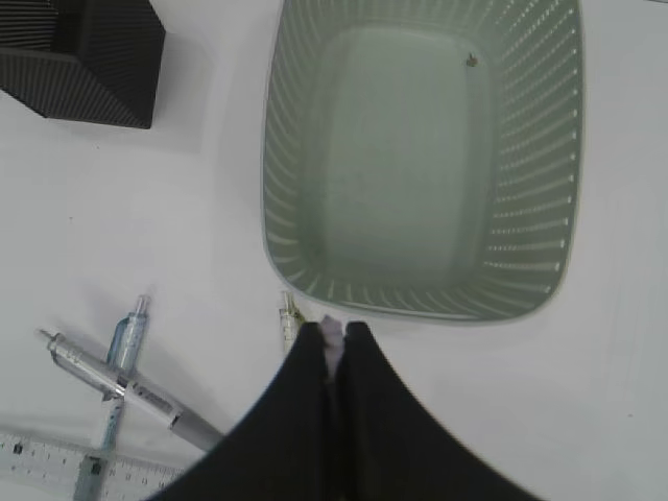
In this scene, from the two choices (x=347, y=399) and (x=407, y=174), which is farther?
(x=407, y=174)

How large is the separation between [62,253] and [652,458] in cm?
39.4

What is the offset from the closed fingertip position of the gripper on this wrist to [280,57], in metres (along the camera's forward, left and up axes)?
(0.152, 0.029, 0.117)

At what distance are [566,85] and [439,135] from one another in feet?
0.293

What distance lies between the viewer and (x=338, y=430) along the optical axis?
9.8cm

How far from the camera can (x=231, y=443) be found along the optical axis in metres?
0.073

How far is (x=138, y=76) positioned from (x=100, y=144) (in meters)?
0.057

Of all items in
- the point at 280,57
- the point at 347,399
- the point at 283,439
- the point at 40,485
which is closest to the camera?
the point at 283,439

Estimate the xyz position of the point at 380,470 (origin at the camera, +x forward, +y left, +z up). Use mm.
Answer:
(65, -6, -30)

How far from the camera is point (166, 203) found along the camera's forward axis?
0.336 metres

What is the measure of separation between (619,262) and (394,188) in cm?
15.5

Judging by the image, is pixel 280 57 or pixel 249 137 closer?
pixel 280 57

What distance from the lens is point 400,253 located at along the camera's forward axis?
333 mm

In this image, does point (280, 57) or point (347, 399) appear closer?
point (347, 399)

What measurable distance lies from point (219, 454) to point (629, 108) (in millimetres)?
375

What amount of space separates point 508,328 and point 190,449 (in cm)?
21.2

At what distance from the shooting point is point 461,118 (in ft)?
1.143

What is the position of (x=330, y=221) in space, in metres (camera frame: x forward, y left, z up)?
(0.334, 0.004, 0.006)

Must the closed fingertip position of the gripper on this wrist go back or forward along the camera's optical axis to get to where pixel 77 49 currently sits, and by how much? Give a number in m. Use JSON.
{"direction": "forward", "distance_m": 0.120}

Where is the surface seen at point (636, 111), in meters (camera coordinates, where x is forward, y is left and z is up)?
(0.354, -0.205, 0.082)

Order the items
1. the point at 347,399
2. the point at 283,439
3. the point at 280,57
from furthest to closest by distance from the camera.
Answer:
the point at 280,57
the point at 347,399
the point at 283,439

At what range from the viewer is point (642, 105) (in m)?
0.355

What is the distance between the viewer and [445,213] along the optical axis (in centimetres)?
33.8

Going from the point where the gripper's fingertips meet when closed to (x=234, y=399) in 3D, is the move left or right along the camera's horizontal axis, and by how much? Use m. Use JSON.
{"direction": "left", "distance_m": 0.062}

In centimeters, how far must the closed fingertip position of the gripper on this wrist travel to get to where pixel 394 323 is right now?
21.4

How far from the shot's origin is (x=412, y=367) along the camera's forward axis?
32.6cm

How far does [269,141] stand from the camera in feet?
0.860
